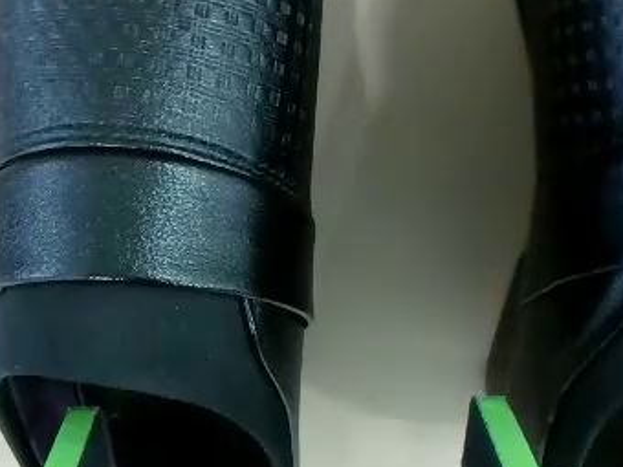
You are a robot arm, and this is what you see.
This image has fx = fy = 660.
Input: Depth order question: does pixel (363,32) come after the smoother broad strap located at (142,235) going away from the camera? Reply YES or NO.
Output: YES
